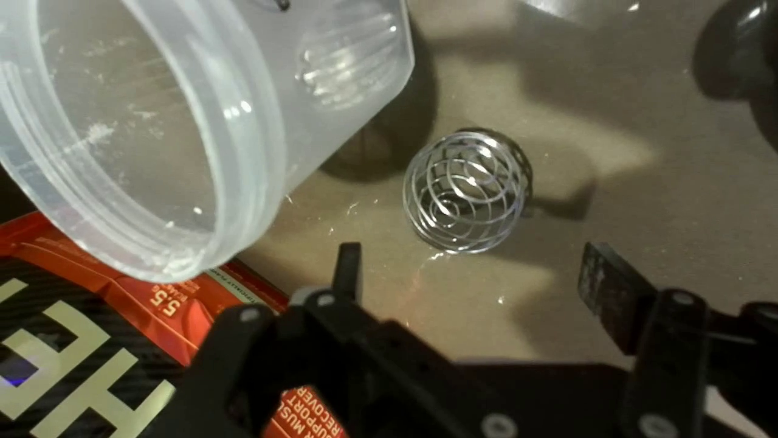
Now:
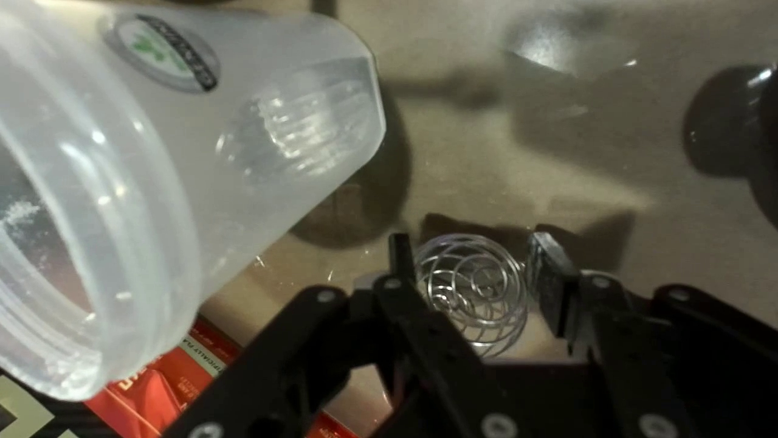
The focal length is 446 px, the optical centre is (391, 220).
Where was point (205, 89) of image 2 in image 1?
[282, 8]
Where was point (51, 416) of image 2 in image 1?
[107, 336]
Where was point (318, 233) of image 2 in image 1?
[346, 169]
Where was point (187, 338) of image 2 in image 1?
[220, 272]
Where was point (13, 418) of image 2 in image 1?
[75, 337]
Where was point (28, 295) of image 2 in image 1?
[114, 205]
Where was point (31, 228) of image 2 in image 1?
[108, 148]
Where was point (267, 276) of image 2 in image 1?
[295, 212]
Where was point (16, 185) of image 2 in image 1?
[94, 109]
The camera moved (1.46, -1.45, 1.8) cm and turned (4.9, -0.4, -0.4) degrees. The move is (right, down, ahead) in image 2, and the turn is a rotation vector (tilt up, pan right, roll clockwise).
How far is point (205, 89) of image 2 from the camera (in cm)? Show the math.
In image 1: (282, 8)
Lens distortion: small
With the camera's turn undone = (282, 8) rotated by (-4.9, 0.4, 0.4) degrees = (290, 53)
Disparity in x = 290 − 205 = 85 px
Pixels from centre = 290 − 391 = -101 px
Depth = (focal length × move right − pixels from centre × move ahead) / disparity = (446 × 1.46 − (-101) × 1.8) / 85 = (651.16 − (-181.8)) / 85 = 832.96 / 85 = 9.8 cm
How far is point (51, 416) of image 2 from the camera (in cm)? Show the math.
In image 1: (107, 336)
Lens distortion: small
With the camera's turn undone = (107, 336) rotated by (-4.9, 0.4, 0.4) degrees = (103, 375)
Disparity in x = 103 − 51 = 52 px
Pixels from centre = 103 − 391 = -288 px
Depth = (focal length × move right − pixels from centre × move ahead) / disparity = (446 × 1.46 − (-288) × 1.8) / 52 = (651.16 − (-518.4)) / 52 = 1169.56 / 52 = 22.5 cm
